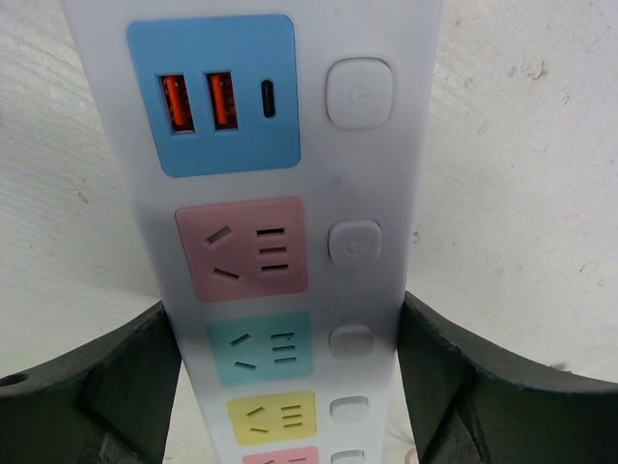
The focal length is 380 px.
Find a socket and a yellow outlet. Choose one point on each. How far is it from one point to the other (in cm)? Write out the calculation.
Socket: pixel (261, 348), depth ≈ 12.7 cm
Yellow outlet: pixel (271, 418), depth ≈ 15.0 cm
Gap across the image ≈ 3.5 cm
Depth gap = 15.0 − 12.7 = 2.3 cm
Total distance = √(gap across the image² + depth gap²) = √(3.5² + 2.3²) = 4.2 cm
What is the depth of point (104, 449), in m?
0.083
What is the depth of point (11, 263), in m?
0.134
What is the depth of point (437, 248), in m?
0.152
